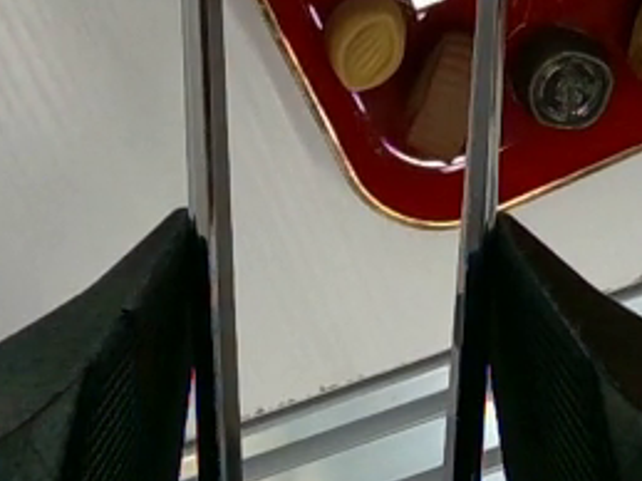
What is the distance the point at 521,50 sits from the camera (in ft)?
0.863

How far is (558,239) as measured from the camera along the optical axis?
299 millimetres

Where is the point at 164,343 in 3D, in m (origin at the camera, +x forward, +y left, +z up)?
(0.117, 0.018, -0.012)

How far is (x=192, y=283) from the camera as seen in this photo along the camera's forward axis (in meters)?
0.133

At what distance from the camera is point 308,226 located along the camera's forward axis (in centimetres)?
29.3

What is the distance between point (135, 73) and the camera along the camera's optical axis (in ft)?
0.873

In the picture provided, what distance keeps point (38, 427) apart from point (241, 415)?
254mm

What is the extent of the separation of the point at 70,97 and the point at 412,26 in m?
0.096

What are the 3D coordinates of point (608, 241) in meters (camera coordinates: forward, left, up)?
(0.301, -0.089, 0.000)

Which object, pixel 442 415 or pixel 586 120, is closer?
pixel 586 120

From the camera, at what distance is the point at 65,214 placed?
28.7cm

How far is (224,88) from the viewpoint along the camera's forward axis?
0.270m

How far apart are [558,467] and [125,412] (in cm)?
4.3

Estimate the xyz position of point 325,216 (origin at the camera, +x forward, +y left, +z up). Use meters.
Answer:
(0.291, -0.002, 0.007)

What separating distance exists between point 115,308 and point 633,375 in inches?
2.11

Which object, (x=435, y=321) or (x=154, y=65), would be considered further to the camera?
(x=435, y=321)

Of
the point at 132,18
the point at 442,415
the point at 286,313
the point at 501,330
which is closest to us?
the point at 501,330

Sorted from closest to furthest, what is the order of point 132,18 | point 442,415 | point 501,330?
point 501,330
point 132,18
point 442,415

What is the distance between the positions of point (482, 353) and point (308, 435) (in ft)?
0.652

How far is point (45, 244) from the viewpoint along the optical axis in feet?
0.954

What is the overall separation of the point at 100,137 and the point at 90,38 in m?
0.029

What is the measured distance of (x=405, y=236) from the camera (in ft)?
0.973

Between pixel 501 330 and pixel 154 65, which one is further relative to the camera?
pixel 154 65
